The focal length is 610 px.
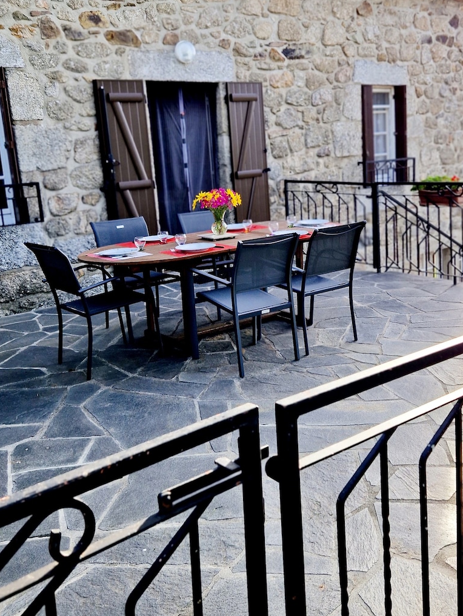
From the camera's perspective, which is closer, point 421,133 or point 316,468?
point 316,468

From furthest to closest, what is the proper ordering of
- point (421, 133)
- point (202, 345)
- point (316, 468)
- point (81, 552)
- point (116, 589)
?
point (421, 133) → point (202, 345) → point (316, 468) → point (116, 589) → point (81, 552)

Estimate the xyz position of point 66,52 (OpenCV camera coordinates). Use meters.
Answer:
(-1.50, -2.33, 5.49)

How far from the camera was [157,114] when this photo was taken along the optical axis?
21.0 feet

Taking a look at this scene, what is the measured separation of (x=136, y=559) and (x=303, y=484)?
0.70 meters

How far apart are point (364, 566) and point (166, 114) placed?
17.8 feet

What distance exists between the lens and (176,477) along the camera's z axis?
2547 millimetres

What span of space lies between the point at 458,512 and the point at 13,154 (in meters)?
4.94

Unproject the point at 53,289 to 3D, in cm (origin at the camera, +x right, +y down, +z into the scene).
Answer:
(-113, -12, 396)

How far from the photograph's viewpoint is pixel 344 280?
14.3ft

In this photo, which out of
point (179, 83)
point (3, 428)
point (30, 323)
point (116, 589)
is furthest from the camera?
point (179, 83)

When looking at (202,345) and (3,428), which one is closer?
(3,428)

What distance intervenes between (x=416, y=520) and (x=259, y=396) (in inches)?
50.1

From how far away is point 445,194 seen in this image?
20.2 ft

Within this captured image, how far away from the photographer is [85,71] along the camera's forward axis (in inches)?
221

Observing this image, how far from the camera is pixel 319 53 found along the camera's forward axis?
7.25 m

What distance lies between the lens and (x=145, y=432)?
2.99 m

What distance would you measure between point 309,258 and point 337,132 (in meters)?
4.25

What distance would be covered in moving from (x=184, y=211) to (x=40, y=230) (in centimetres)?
162

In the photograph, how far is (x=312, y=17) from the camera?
23.3 ft

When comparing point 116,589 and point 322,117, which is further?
point 322,117

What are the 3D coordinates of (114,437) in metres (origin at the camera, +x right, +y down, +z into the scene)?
(-0.55, 0.61, 2.98)

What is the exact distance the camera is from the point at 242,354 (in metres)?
3.63
